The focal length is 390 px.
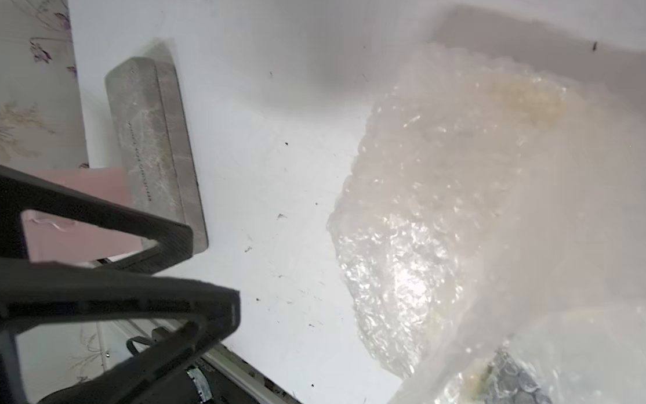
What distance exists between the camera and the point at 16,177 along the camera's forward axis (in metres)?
0.177

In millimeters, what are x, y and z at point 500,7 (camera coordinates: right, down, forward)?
(82, -82, 176)

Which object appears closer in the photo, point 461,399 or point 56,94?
point 461,399

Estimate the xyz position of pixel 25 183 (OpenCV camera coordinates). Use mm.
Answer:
(-110, -5, 177)

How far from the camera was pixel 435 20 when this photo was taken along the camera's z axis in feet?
0.658

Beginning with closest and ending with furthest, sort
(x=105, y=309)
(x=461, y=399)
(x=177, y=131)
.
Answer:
(x=105, y=309) → (x=461, y=399) → (x=177, y=131)

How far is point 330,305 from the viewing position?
28.1 centimetres

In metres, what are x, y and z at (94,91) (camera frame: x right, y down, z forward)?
(-0.259, -0.115, 0.541)

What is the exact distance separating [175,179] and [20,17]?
1.137 ft

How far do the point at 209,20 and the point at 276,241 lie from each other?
0.548 feet

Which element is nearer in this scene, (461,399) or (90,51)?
(461,399)

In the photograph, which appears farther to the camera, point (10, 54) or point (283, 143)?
point (10, 54)

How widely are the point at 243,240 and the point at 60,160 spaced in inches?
15.75

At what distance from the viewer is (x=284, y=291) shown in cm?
31.8

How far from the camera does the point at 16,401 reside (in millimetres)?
116

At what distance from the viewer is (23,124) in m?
0.592

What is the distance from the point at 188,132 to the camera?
390 millimetres

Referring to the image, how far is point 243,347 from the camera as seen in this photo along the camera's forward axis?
37.7cm

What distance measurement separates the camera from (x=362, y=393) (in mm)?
269

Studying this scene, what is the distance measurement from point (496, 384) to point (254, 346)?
251mm

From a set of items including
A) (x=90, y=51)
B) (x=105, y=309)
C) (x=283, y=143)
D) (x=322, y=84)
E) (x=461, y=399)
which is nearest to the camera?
(x=105, y=309)

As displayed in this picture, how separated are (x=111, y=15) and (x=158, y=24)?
0.324 feet
